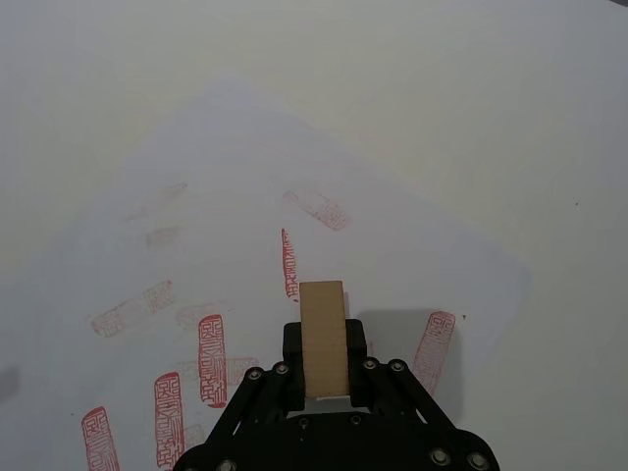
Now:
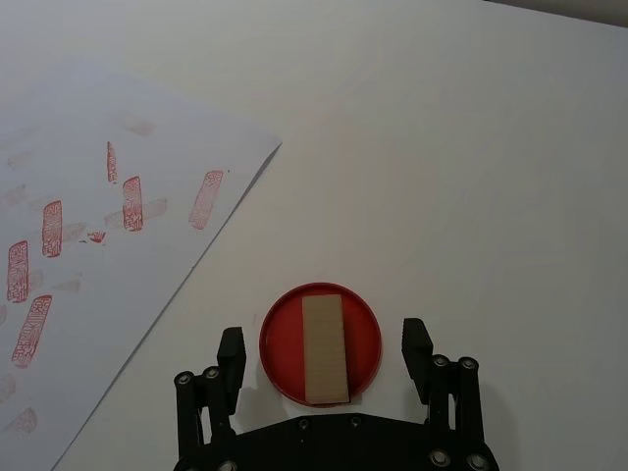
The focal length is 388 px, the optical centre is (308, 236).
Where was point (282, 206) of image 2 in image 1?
[551, 388]
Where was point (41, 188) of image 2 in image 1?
[192, 290]
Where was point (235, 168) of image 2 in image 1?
[476, 309]
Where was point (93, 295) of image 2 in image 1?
out of view
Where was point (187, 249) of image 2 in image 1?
hidden
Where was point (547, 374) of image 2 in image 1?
out of view
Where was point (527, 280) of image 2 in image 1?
out of view
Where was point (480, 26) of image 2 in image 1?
out of view
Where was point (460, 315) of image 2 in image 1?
out of view
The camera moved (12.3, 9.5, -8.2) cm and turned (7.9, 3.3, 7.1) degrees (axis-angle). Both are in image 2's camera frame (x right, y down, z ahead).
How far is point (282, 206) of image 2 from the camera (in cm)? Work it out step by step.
Match in image 1: (551, 388)
Lens distortion: small
With the camera's turn undone = (551, 388) rotated by (-7.9, -3.3, -7.1) degrees = (555, 415)
Disparity in x = 555 - 282 = 273 px
Pixels from centre = 555 - 308 = 247 px
Depth = (focal length * move right - pixels from centre * move ahead) / disparity = (388 * 12.3 - 247 * (-8.2)) / 273 = (4772.4 - (-2025.4)) / 273 = 6797.8 / 273 = 24.9 cm
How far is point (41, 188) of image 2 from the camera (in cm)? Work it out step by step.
Match in image 1: (192, 290)
Lens distortion: small
With the camera's turn undone = (192, 290) rotated by (-7.9, -3.3, -7.1) degrees = (174, 364)
Disparity in y = 364 - 188 = 176 px
Pixels from centre = 364 - 236 = 128 px
Depth = (focal length * move down - pixels from centre * move ahead) / disparity = (388 * 9.5 - 128 * (-8.2)) / 176 = (3686 - (-1049.6)) / 176 = 4735.6 / 176 = 26.9 cm
